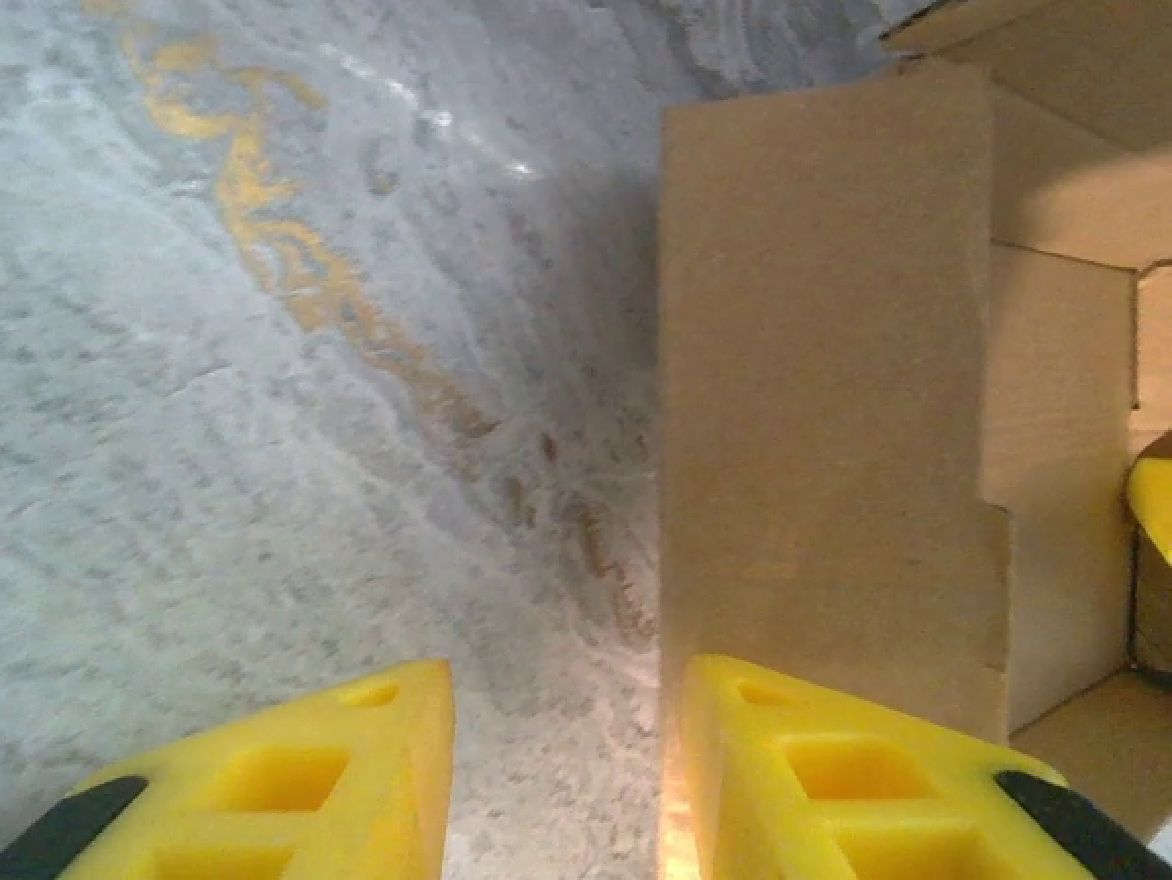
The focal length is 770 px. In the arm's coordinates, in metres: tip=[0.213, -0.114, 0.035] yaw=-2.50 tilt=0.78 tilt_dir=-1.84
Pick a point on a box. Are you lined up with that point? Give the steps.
Box: at (917, 281)
Where the gripper would land if lowered vertically: (464, 651)
Error right in the image: about 0.029 m
Error up in the image: about 0.049 m
Image right, in the arm's axes = (cos(yaw), sin(yaw)) = (cos(-2.50), sin(-2.50)) = (-0.801, -0.598)
Image up, in the arm's axes = (-sin(yaw), cos(yaw)) = (0.598, -0.801)
Move = error right * image right + error up * image up = 0.029 * (-0.801, -0.598) + 0.049 * (0.598, -0.801) = (0.006, -0.057) m
Goal = tip + move = (0.213, -0.114) + (0.006, -0.057) = (0.219, -0.171) m
Distance to move = sqrt(0.006^2 + (-0.057)^2) = 0.057 m
Lined up (within 0.02 m)? 0.057 >= 0.02, so no
